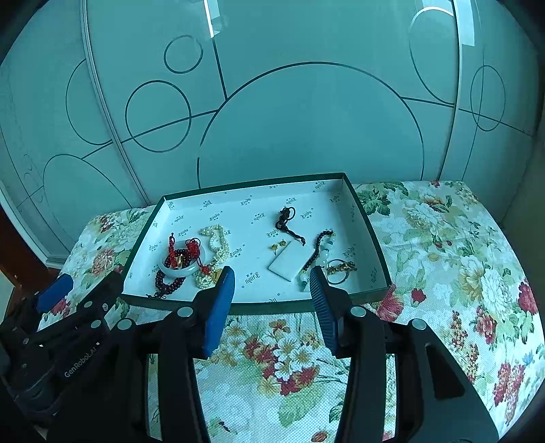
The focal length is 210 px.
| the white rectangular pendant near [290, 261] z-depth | 10in |
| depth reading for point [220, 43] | 9in |
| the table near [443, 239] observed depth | 9in |
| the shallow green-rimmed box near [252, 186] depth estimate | 14in |
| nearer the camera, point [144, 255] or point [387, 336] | Point [387, 336] |
